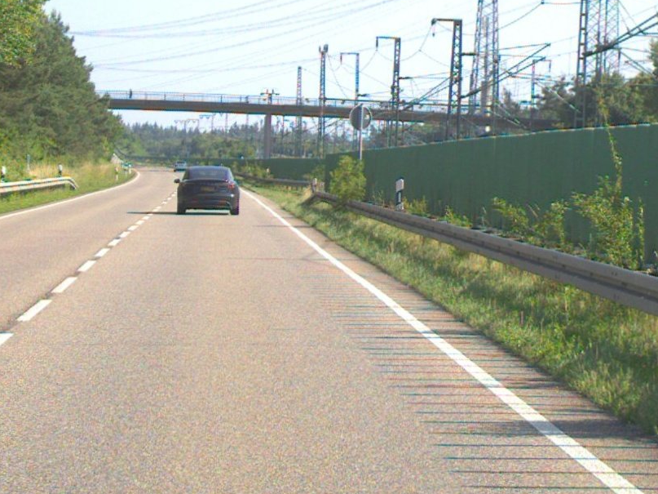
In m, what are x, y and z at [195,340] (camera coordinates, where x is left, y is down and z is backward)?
(1.12, 0.78, -23.39)

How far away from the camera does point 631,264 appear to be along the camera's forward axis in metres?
24.4

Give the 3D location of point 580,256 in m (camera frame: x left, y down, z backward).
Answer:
(-2.47, 0.09, -27.52)

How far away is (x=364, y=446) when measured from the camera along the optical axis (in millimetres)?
15162

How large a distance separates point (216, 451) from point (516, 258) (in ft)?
67.4

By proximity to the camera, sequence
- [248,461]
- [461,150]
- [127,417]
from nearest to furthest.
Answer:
[248,461], [127,417], [461,150]

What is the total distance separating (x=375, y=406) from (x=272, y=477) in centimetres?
401

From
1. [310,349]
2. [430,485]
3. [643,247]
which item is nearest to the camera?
[430,485]

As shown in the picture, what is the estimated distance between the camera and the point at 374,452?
14.8m

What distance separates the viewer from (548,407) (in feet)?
58.0

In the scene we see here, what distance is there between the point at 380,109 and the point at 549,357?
46865 millimetres

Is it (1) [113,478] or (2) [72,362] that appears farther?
(2) [72,362]

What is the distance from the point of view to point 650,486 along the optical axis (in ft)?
44.0

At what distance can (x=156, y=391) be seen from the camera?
18.4m

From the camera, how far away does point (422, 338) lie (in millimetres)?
24360

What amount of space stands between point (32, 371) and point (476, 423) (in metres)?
4.40

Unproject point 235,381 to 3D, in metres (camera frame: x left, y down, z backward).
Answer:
(0.64, 0.92, -19.19)

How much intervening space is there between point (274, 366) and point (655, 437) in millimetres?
5056

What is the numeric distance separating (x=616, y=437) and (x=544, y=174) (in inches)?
699

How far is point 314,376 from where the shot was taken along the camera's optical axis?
1965 cm

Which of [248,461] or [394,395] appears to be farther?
[394,395]

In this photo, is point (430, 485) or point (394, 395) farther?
point (394, 395)

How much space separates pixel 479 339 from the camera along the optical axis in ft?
80.0
